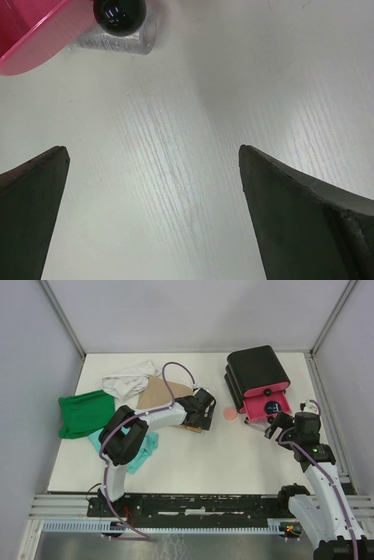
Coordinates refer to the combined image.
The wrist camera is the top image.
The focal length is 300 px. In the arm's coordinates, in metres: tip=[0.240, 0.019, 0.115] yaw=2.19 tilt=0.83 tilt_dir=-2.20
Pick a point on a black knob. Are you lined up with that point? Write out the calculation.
Black knob: pixel (119, 7)
Where the gripper would land if lowered straight down: (194, 123)
Error right in the image ≈ -0.024 m
Error up in the image ≈ 0.075 m
Image right, in the arm's axes = (cos(yaw), sin(yaw)) = (cos(2.19), sin(2.19)) = (-0.580, 0.814)
Image up, in the arm's axes = (-sin(yaw), cos(yaw)) = (-0.814, -0.580)
Move = error right × image right + error up × image up = -0.024 × (-0.580, 0.814) + 0.075 × (-0.814, -0.580) = (-0.047, -0.063) m
Target = tip + move = (0.240, 0.019) + (-0.047, -0.063) = (0.193, -0.044) m
Length of the move = √((-0.047)² + (-0.063)²) = 0.079 m
Lined up (within 0.02 m)? 0.079 ≥ 0.02, so no
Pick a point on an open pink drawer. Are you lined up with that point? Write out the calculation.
Open pink drawer: pixel (34, 6)
Where the gripper would land if lowered straight down: (194, 123)
Error right in the image ≈ -0.097 m
Error up in the image ≈ 0.088 m
Image right, in the arm's axes = (cos(yaw), sin(yaw)) = (cos(2.19), sin(2.19)) = (-0.580, 0.814)
Image up, in the arm's axes = (-sin(yaw), cos(yaw)) = (-0.814, -0.580)
Move = error right × image right + error up × image up = -0.097 × (-0.580, 0.814) + 0.088 × (-0.814, -0.580) = (-0.015, -0.130) m
Target = tip + move = (0.240, 0.019) + (-0.015, -0.130) = (0.225, -0.111) m
Length of the move = √((-0.015)² + (-0.130)²) = 0.131 m
Lined up (within 0.02 m)? 0.131 ≥ 0.02, so no
